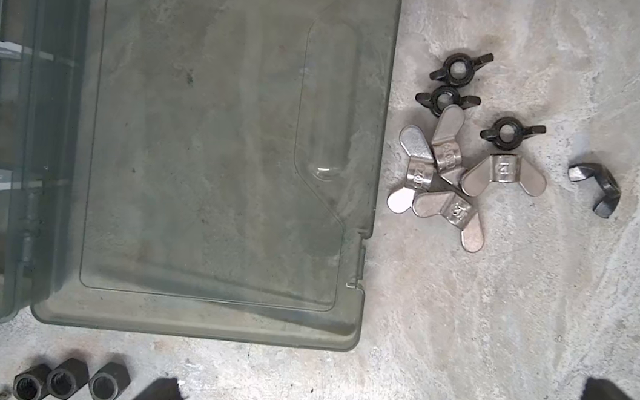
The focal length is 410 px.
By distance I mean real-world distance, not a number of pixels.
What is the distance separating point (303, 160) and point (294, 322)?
0.10 m

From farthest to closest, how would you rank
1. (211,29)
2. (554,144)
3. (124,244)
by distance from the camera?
(124,244) → (211,29) → (554,144)

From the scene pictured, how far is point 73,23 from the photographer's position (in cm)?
28.2

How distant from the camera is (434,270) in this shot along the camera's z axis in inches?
10.64

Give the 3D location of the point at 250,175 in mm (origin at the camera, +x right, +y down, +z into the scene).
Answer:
(-45, -16, 286)

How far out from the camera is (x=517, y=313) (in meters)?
0.26

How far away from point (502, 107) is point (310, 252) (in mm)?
156

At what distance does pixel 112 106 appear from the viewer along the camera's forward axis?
29.8cm

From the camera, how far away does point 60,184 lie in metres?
0.30

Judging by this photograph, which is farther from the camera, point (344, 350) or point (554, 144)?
point (344, 350)

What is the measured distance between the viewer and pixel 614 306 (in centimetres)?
25.0

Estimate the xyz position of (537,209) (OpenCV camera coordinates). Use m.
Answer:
(0.144, 0.007, 0.253)

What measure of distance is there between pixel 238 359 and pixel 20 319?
159 mm

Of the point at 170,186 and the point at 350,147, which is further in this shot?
the point at 170,186

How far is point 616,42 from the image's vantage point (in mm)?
232

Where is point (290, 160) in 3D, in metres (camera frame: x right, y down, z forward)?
(-0.018, -0.025, 0.279)

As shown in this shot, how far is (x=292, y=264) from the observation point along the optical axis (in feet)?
0.94

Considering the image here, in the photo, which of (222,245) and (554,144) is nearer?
(554,144)

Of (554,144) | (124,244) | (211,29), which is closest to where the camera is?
(554,144)

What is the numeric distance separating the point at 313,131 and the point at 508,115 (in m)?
0.13

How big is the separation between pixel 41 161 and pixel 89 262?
7.4 centimetres

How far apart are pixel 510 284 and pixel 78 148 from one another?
30.5 cm

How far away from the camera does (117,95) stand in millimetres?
296
